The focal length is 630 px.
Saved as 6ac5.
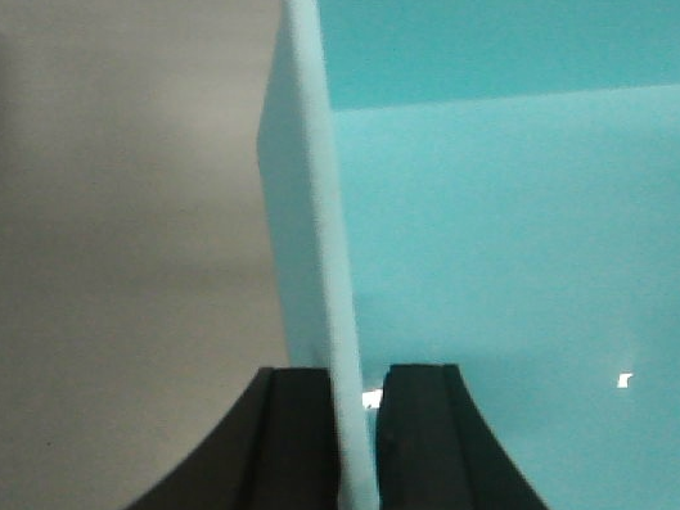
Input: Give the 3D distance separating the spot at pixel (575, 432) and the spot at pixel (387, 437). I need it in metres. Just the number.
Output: 0.141
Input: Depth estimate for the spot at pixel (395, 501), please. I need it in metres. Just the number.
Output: 0.075
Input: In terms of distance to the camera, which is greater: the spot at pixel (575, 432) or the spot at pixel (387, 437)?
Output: spot at pixel (575, 432)
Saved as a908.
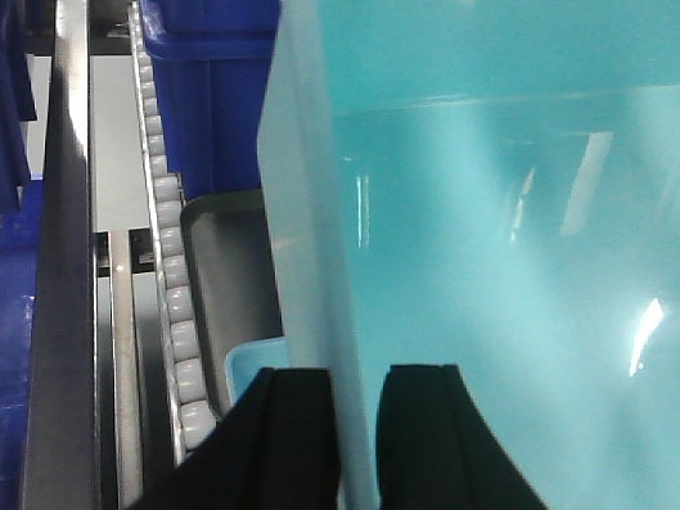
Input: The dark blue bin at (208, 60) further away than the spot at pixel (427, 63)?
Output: Yes
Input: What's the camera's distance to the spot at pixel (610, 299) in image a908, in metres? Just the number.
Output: 0.220
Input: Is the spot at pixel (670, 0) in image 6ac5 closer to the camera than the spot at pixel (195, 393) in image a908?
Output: Yes
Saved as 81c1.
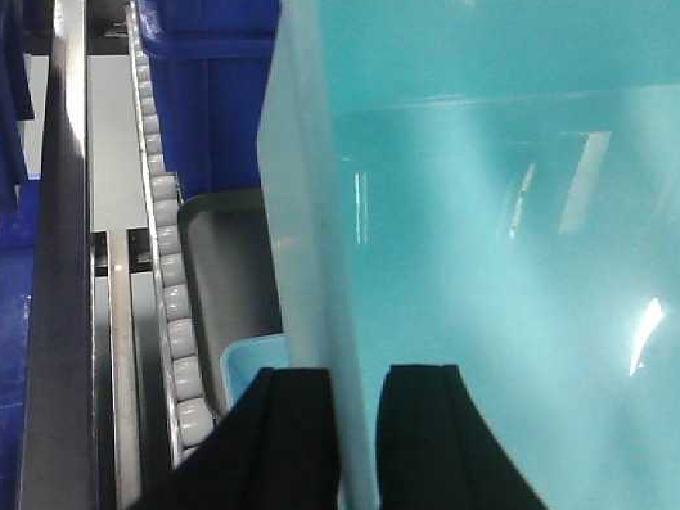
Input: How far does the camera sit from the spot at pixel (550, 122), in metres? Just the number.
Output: 0.228
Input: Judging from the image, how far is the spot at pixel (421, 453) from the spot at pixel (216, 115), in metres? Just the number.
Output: 0.491
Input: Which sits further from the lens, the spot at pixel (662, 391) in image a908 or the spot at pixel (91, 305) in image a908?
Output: spot at pixel (91, 305) in image a908
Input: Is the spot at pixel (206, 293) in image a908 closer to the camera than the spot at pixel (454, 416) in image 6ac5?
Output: No
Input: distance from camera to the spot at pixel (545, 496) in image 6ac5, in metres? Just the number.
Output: 0.201
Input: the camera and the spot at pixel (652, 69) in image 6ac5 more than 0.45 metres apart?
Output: No
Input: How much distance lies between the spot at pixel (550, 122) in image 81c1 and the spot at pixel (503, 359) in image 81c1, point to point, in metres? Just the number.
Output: 0.087
